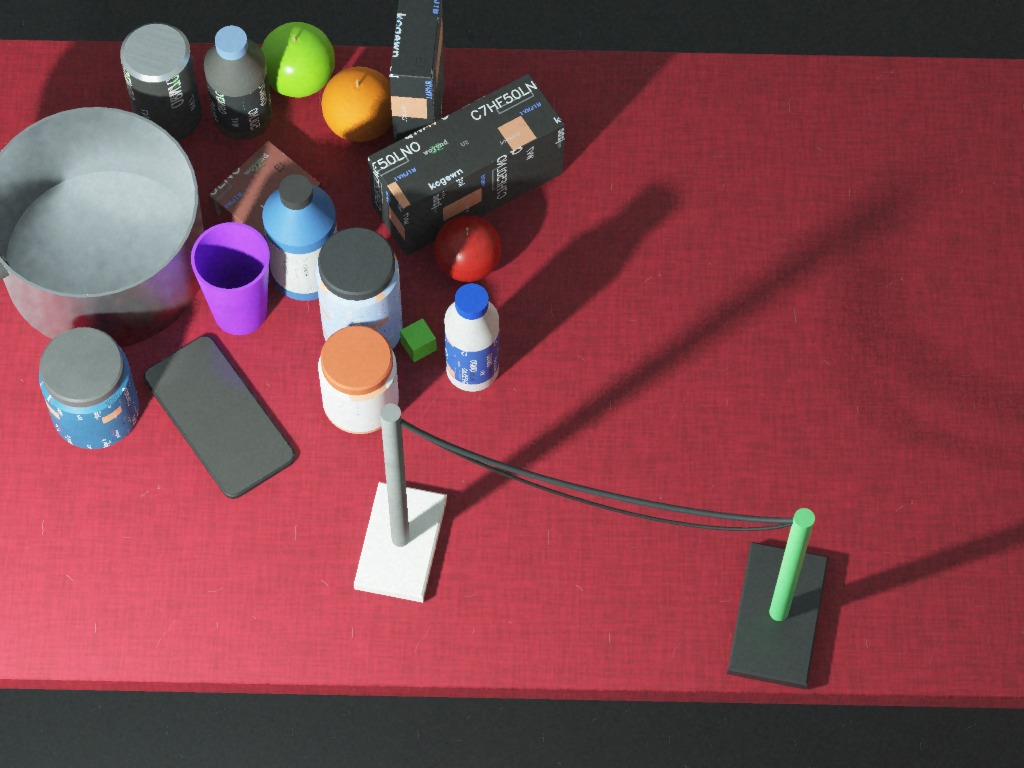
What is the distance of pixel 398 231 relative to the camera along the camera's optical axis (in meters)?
2.626

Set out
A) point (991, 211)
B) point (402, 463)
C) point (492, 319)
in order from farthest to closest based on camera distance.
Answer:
1. point (991, 211)
2. point (492, 319)
3. point (402, 463)

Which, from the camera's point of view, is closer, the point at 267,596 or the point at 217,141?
the point at 267,596

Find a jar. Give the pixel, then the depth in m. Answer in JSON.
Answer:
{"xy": [88, 388], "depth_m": 2.474}

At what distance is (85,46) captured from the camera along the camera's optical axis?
9.015ft

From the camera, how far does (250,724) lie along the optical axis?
11.032 feet

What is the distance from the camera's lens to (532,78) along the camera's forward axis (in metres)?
2.736

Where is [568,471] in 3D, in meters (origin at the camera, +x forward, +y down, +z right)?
(2.556, 0.081, 0.052)

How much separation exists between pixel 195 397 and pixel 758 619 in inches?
22.11

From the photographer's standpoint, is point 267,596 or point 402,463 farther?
point 267,596

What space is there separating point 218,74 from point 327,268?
0.830 feet

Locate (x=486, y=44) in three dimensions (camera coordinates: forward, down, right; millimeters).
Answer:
(3776, -464, -35)

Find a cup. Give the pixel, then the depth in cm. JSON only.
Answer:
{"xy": [233, 275], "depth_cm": 260.9}

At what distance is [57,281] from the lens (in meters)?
2.632

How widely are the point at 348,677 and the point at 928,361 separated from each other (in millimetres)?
624

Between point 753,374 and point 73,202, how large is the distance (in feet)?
2.215

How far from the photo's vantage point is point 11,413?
2577 millimetres

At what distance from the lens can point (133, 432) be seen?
8.431 feet

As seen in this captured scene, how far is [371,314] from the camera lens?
98.82 inches
